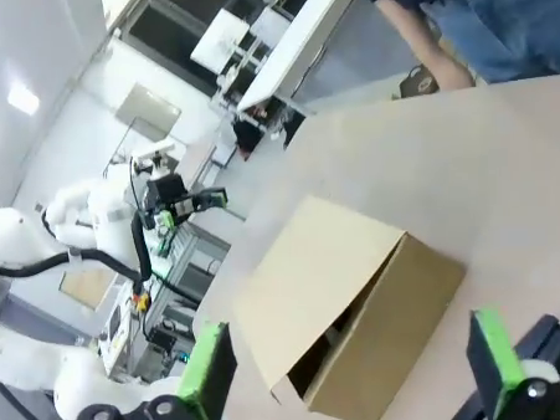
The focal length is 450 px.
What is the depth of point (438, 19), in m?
0.61
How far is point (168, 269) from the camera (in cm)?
219.8
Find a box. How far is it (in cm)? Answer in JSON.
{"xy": [342, 307], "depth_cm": 40.1}
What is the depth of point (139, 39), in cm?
546.1
